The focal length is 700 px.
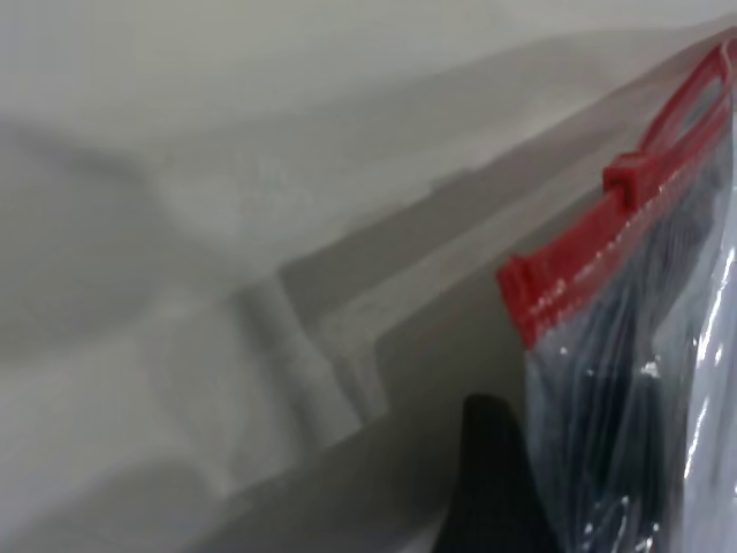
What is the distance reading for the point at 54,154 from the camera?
0.312ft

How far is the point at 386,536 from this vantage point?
0.449ft

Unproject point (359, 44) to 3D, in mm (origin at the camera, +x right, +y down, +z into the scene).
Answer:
(-3, -45, 131)

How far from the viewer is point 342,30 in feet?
0.423

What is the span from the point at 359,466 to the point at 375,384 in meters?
0.015

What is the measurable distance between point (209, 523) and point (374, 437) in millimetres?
36

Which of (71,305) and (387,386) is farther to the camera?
(387,386)

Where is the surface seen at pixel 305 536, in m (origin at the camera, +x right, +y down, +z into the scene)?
(-0.012, 0.044, 0.124)

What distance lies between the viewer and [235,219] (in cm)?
11.3

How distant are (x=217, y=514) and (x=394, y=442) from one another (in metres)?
0.040

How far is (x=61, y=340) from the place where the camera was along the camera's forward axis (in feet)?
0.313

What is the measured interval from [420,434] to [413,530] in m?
0.019

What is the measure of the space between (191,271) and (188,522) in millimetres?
38

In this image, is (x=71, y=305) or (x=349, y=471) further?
(x=349, y=471)

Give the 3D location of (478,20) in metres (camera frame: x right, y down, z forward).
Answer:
(0.022, -0.058, 0.156)

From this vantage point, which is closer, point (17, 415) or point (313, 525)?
point (17, 415)

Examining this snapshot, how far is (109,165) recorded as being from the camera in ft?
0.328

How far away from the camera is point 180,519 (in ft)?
0.352

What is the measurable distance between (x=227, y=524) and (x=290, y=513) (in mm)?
12

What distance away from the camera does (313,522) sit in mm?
125

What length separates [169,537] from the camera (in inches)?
4.18
